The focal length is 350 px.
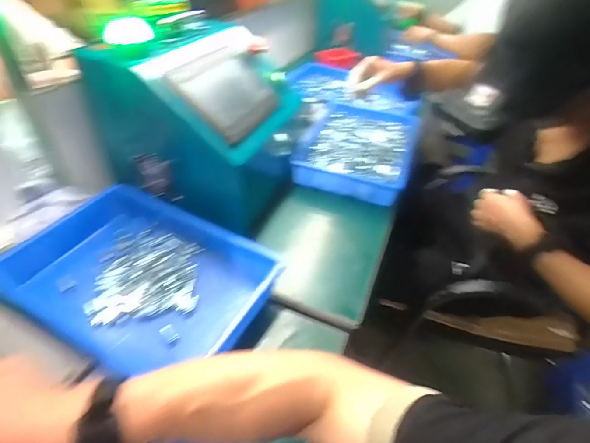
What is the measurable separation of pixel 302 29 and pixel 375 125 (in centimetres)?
86.1

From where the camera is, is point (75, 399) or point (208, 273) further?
point (208, 273)

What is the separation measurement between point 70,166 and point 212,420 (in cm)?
56.2

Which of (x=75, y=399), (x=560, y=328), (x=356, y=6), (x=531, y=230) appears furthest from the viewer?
(x=356, y=6)

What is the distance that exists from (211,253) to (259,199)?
0.29 metres

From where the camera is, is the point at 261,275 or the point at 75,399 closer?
the point at 75,399

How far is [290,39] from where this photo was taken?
64.20 inches

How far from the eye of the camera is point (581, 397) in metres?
1.13

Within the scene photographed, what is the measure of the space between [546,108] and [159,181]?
27.29 inches

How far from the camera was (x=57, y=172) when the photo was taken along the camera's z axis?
2.098ft

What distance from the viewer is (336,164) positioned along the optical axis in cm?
81.7

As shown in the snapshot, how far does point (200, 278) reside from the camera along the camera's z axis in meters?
0.56

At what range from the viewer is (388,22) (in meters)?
1.41

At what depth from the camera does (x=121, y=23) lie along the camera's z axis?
1.657 feet

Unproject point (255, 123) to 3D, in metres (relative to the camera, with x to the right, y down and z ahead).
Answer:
(-0.068, -0.169, 0.597)

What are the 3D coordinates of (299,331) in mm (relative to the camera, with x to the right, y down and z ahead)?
(7, 168, 527)

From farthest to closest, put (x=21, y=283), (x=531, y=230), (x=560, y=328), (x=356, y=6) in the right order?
(x=356, y=6)
(x=560, y=328)
(x=531, y=230)
(x=21, y=283)

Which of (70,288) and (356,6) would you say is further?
(356,6)

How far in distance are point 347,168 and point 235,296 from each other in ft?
1.38

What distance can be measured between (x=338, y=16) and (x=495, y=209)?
3.823 feet

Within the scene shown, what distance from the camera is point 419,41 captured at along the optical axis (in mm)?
1441

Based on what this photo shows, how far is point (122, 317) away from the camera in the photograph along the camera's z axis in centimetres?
50.0

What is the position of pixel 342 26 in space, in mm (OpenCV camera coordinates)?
(203, -827, 1462)
